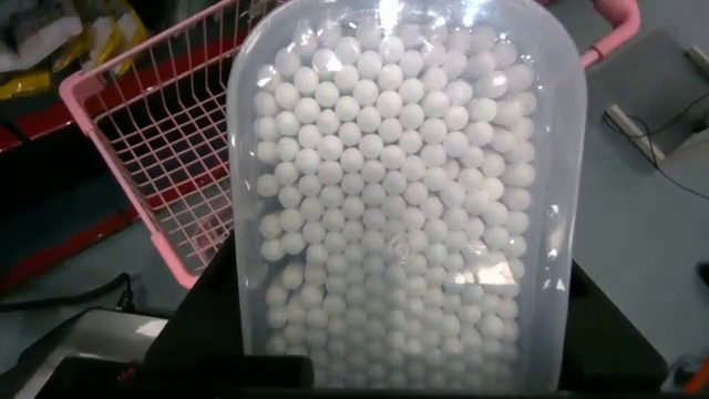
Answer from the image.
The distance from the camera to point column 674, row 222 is 1.44 metres.
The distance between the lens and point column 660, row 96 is 1.65 metres.
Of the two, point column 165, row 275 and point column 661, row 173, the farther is point column 661, row 173.
